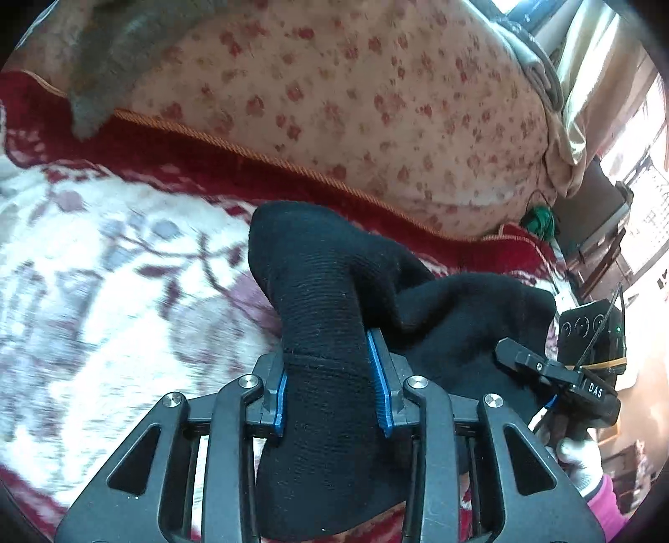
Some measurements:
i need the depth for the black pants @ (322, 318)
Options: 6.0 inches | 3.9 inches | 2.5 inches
3.9 inches
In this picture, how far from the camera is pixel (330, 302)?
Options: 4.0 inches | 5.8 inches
4.0 inches
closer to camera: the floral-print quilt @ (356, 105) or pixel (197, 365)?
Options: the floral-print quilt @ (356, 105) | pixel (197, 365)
pixel (197, 365)
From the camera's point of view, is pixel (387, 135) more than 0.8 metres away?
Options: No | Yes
No
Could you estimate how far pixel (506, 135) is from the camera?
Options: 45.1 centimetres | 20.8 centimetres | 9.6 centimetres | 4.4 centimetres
45.1 centimetres
